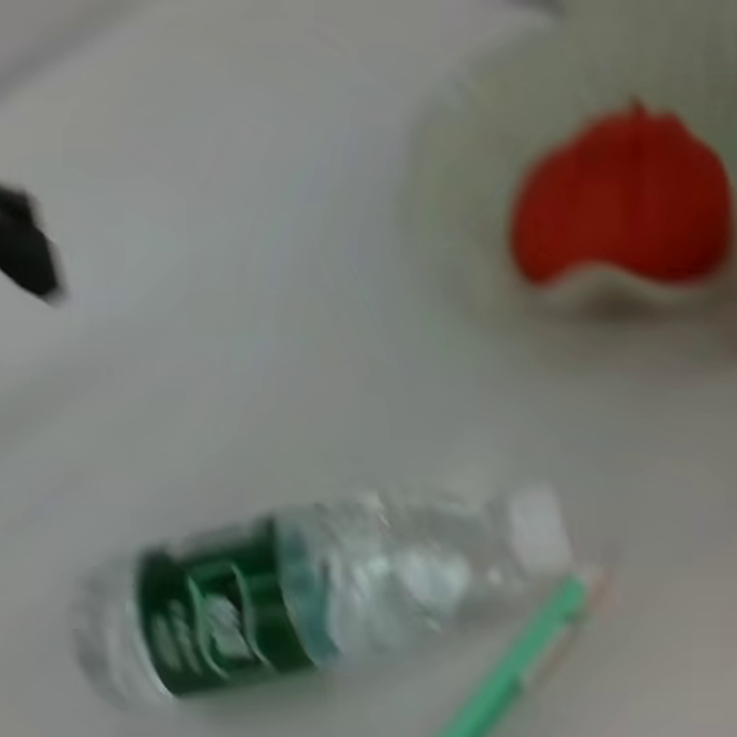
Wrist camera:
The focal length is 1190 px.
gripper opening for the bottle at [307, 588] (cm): 6
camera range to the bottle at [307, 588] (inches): 16
